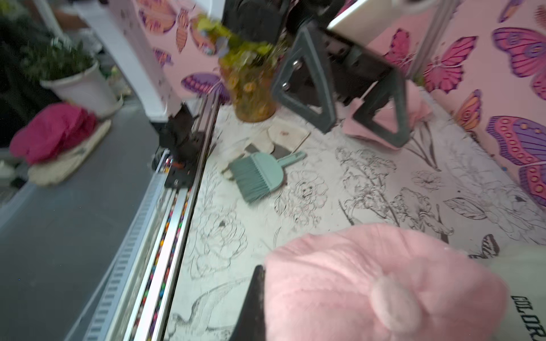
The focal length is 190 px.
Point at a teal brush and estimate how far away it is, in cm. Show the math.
Pixel: (258, 174)
Opposite edges: (237, 184), (304, 152)
Span in pixels = √((304 − 237)² + (184 − 152)²) = 74 px
True span ≈ 19.5 cm
Distance = focal length × true span / span in pixels = 190 × 19.5 / 74 = 50.1 cm
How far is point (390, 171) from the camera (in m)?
0.458
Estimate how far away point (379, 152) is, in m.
0.497
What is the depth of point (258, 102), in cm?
57.9
